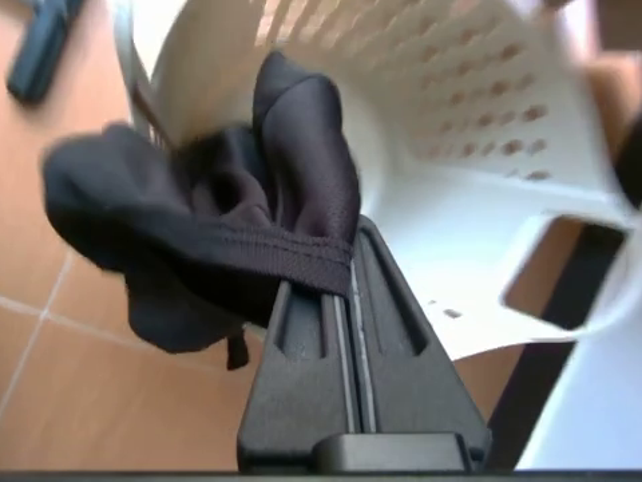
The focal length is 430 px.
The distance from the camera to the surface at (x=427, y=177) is 63 cm.
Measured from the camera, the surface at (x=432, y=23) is 49 cm away.
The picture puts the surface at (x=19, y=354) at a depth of 59 cm.
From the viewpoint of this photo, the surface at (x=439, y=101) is 58 cm away.
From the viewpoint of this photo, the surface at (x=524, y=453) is 80 cm away.
